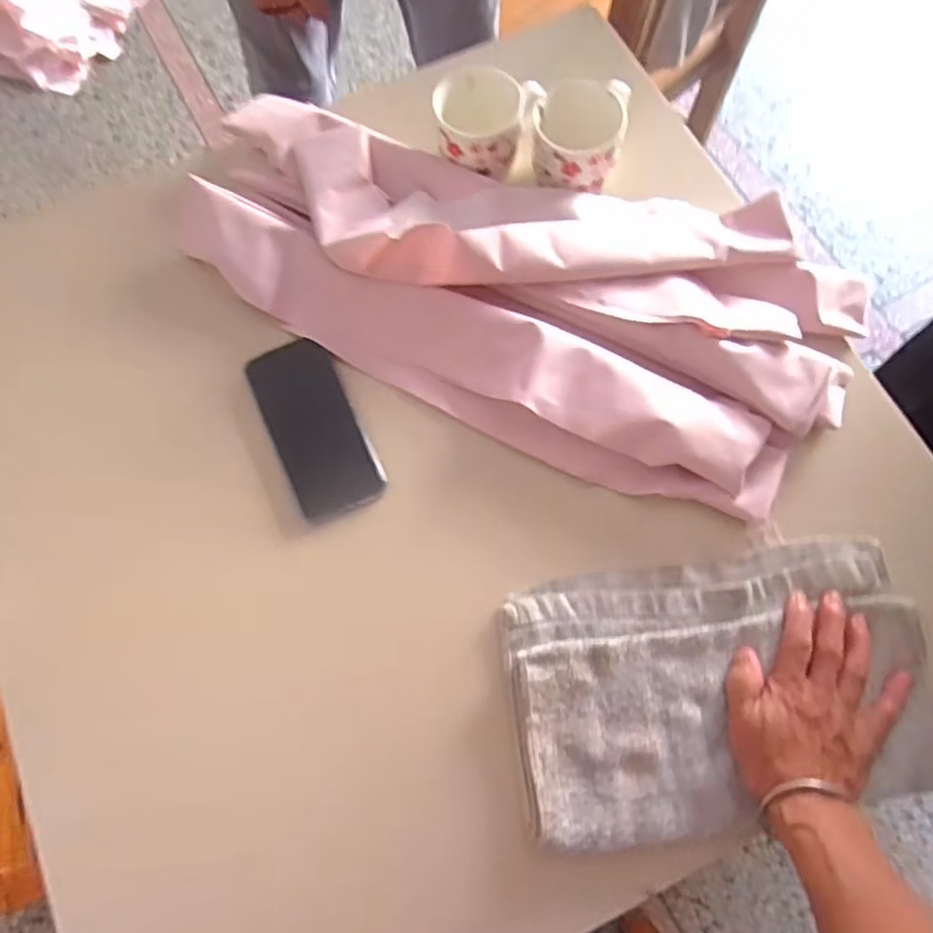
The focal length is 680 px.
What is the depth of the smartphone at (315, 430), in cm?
62.0
